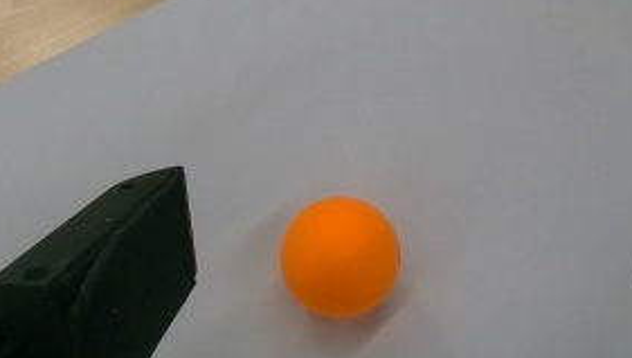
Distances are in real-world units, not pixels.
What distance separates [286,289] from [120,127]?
10.5cm

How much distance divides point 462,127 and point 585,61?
3.51 inches

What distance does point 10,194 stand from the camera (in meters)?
0.201

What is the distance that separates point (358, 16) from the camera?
26.4 cm

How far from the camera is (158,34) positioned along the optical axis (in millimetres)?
253

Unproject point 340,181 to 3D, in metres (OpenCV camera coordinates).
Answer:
(0.011, 0.001, 0.205)

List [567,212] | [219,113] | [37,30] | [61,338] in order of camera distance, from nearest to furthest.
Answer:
[61,338], [567,212], [219,113], [37,30]

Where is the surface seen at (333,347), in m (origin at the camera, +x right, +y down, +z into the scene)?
(0.007, 0.058, 0.168)

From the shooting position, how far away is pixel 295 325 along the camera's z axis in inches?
6.78

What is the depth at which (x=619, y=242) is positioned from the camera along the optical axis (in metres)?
0.190

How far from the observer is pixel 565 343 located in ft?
0.551

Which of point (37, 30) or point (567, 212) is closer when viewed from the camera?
point (567, 212)

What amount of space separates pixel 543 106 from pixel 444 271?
0.347ft

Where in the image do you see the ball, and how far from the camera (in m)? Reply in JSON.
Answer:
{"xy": [340, 255], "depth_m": 0.152}

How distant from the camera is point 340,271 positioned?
152 millimetres

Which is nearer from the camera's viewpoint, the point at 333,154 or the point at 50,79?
the point at 333,154

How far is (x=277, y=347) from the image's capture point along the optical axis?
0.168 metres

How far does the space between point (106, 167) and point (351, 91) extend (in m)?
0.112
